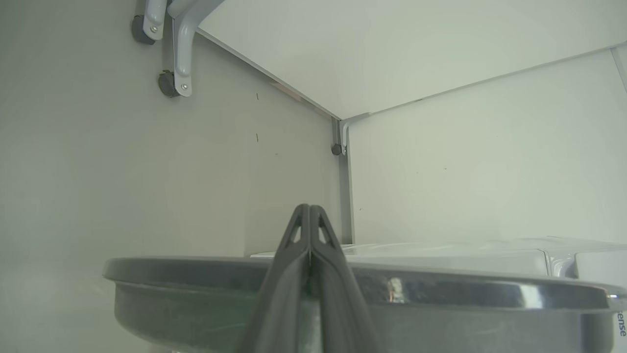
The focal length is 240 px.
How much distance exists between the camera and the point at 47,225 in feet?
1.06

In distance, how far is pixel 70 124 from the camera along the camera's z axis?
355mm

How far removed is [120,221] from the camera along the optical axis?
401 mm

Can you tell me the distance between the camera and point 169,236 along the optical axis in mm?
471

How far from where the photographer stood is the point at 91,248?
363mm

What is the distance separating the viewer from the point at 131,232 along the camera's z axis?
0.41 m
